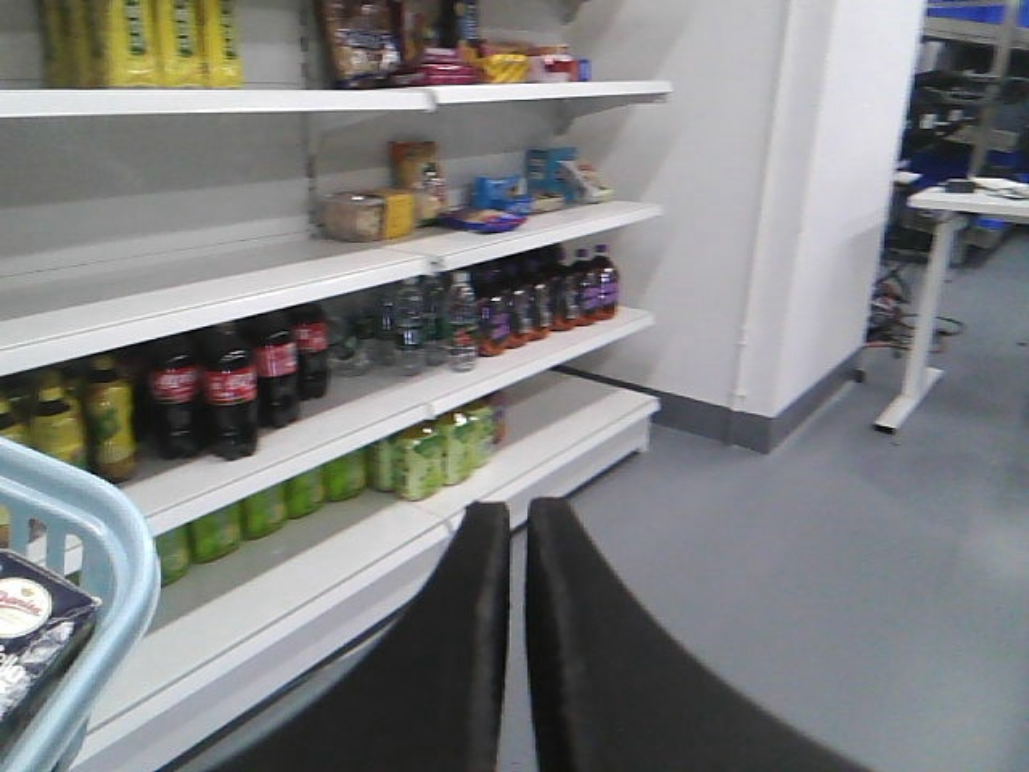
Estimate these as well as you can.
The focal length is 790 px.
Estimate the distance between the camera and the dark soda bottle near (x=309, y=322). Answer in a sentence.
The scene depth at the dark soda bottle near (x=309, y=322) is 59.6 in.
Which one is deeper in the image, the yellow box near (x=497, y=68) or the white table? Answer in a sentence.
Checking the white table against the yellow box near (x=497, y=68), the farther from the camera turns out to be the white table.
